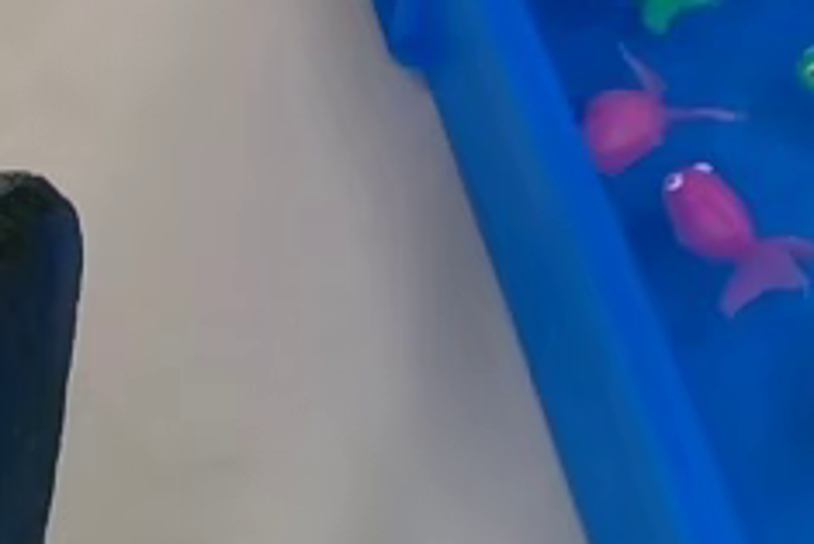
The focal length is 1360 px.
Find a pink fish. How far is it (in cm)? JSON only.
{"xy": [708, 213], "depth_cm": 30.6}
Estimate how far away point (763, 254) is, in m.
0.309
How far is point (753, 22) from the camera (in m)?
0.359
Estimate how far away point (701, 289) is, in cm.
30.3
